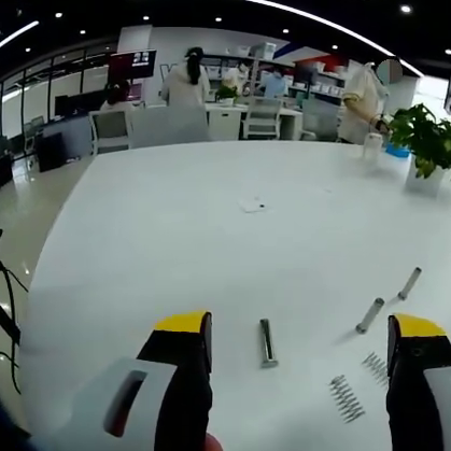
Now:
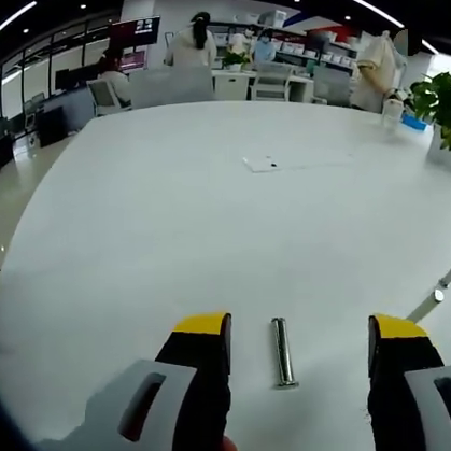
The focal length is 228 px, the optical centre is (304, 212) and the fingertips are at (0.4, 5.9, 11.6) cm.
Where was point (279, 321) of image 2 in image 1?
[265, 322]
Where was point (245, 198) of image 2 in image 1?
[241, 234]
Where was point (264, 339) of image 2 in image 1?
[254, 337]
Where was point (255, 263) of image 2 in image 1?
[248, 285]
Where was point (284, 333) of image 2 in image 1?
[270, 331]
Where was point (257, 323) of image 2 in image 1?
[248, 327]
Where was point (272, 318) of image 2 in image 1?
[260, 320]
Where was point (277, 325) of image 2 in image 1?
[264, 326]
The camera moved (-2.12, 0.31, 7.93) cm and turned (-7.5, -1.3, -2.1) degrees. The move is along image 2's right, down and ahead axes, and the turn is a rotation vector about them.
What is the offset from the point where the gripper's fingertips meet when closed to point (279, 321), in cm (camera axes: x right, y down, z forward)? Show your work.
In image 1: (265, 322)
Lens distortion: too large to triangulate
Depth by eye ≈ 16.8 cm
Right of the camera ≈ -2.0 cm
Down from the camera ≈ 8.7 cm
From the fingertips = (right, down, depth) - fingertips = (-2.0, 8.7, 16.8) - (0.4, 5.9, 11.6) = (-2.4, 2.8, 5.2) cm
Would the fingertips close on that exact spot? no
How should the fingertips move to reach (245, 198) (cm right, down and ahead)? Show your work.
In image 1: (241, 234)
Lens distortion: small
With the camera's turn undone = (241, 234) rotated by (7.5, 1.3, 2.1) degrees = (247, 202)
Shift in y = 202 - 198 = 4 px, too small to triangulate
Depth by eye ≈ 31.0 cm
Right of the camera ≈ -8.2 cm
Down from the camera ≈ -2.0 cm
From the fingertips = (right, down, depth) - fingertips = (-8.2, -2.0, 31.0) - (0.4, 5.9, 11.6) = (-8.6, -7.9, 19.4) cm
Would the fingertips close on that exact spot? no
